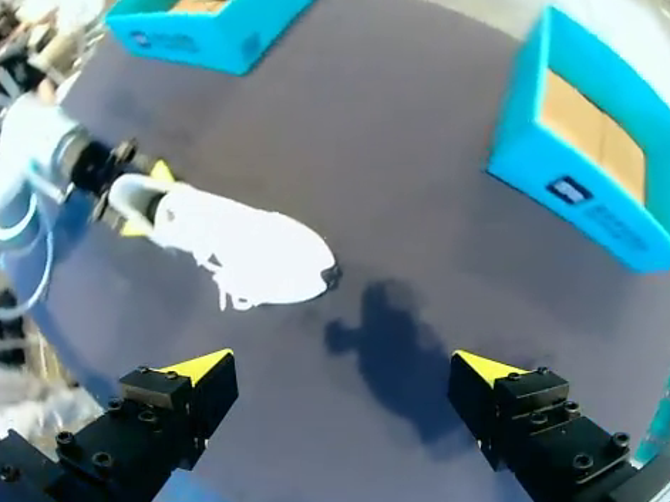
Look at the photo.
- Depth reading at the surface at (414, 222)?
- ~37.3 cm
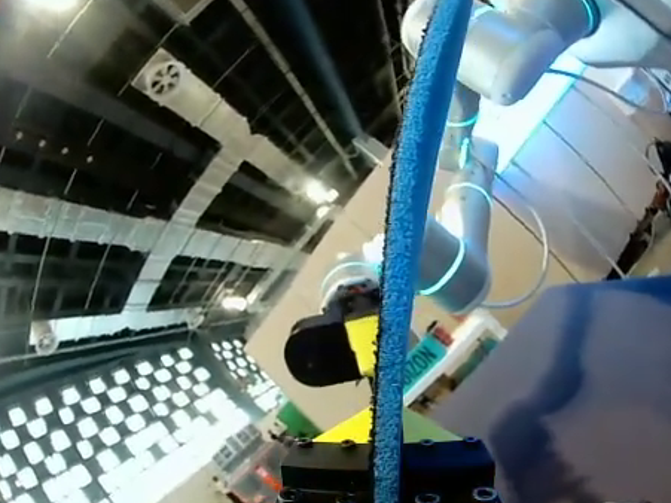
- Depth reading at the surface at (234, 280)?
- ~880.8 cm
